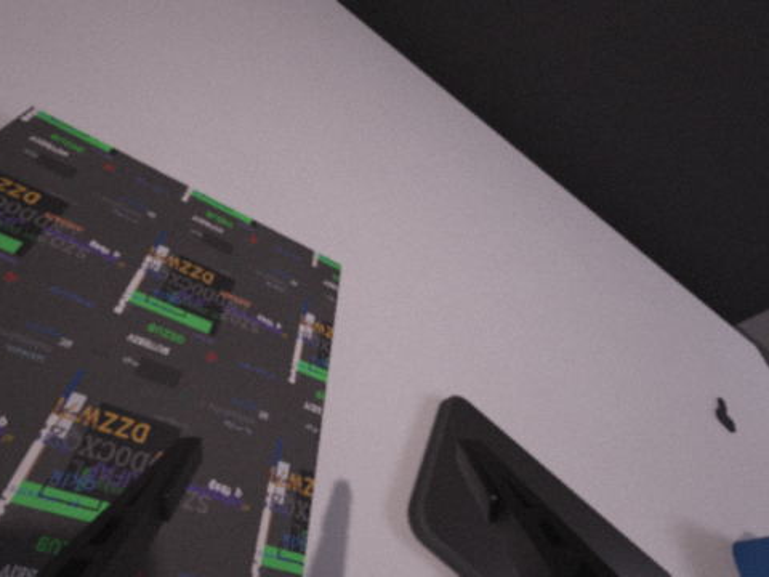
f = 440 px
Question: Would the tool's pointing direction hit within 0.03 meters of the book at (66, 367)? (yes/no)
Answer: No

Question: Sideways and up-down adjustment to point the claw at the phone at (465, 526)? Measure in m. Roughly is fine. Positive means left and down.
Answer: [-0.05, 0.06]

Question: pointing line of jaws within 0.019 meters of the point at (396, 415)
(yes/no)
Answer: No

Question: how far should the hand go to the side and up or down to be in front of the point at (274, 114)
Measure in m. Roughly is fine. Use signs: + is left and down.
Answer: [0.04, -0.13]

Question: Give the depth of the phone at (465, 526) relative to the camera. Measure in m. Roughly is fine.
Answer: 0.17

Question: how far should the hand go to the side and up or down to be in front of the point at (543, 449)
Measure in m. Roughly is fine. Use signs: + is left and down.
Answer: [-0.12, 0.07]

